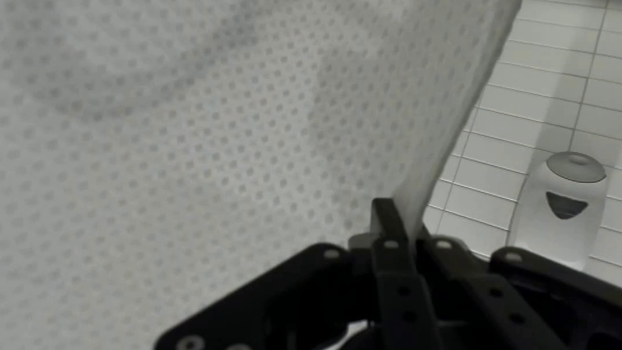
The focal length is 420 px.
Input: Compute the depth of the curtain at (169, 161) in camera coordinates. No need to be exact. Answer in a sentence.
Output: The camera is separated from the curtain at (169, 161) by 0.18m.
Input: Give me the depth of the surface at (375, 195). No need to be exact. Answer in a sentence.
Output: The picture puts the surface at (375, 195) at a depth of 0.18m.
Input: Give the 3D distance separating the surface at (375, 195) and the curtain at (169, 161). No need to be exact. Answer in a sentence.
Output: The estimated distance from the curtain at (169, 161) to the surface at (375, 195) is 0.09m.
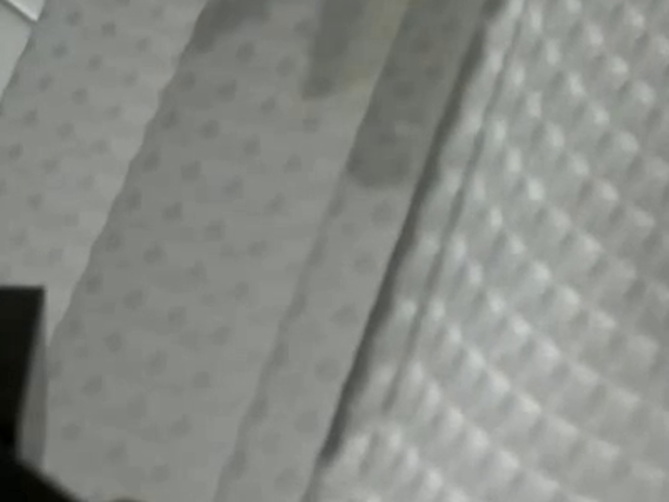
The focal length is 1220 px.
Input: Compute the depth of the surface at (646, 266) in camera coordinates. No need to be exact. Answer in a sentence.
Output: The camera is separated from the surface at (646, 266) by 0.22m.
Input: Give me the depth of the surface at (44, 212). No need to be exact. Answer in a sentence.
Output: The picture puts the surface at (44, 212) at a depth of 0.27m.
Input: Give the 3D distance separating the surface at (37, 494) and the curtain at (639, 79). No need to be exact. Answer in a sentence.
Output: The estimated distance from the curtain at (639, 79) to the surface at (37, 494) is 0.15m.
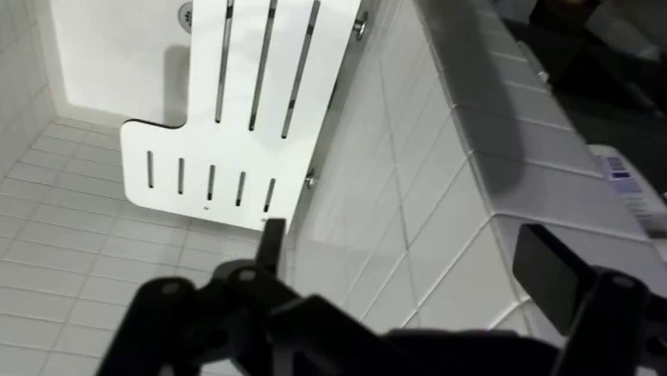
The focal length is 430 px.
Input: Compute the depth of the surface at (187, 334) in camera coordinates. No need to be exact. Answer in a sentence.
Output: The camera is separated from the surface at (187, 334) by 0.10m.
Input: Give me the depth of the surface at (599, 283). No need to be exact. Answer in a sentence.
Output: The picture puts the surface at (599, 283) at a depth of 0.12m.
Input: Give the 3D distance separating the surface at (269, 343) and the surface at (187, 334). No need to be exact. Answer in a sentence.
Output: The estimated distance from the surface at (187, 334) to the surface at (269, 343) is 0.02m.
